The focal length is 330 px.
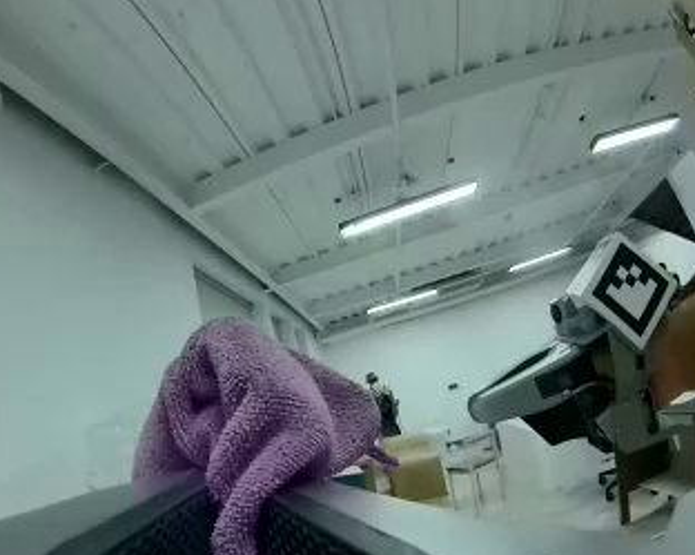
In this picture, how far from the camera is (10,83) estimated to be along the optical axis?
83.0 centimetres

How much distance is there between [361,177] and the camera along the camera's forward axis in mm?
2983

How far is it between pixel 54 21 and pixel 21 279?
1168 millimetres

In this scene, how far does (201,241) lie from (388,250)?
2262 millimetres

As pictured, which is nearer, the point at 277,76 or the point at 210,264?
the point at 277,76

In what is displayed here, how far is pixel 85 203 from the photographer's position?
132.6 cm

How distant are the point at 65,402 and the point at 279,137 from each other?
6.634ft

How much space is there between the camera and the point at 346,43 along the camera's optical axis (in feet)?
5.694

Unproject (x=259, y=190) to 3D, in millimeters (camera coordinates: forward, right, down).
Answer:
(2635, -681, -717)

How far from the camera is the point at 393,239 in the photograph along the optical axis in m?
4.120

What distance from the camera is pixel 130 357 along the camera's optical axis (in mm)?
1319

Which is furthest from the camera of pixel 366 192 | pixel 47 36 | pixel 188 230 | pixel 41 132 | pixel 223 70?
pixel 366 192

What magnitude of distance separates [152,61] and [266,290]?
3.099 meters

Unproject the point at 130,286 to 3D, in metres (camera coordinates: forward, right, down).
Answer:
(1.504, -1.123, 0.037)

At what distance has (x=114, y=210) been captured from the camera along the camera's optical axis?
5.137 ft

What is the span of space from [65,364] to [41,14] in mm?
1526

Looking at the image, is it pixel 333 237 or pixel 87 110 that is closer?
pixel 87 110

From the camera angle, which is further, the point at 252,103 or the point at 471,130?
the point at 471,130

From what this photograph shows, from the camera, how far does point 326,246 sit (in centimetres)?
401.1

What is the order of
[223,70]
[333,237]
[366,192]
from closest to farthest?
[223,70], [366,192], [333,237]

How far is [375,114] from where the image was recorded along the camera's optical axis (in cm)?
215.6

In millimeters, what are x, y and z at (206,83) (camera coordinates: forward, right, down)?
(1571, -685, -1072)

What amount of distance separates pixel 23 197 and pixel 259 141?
5.014 feet
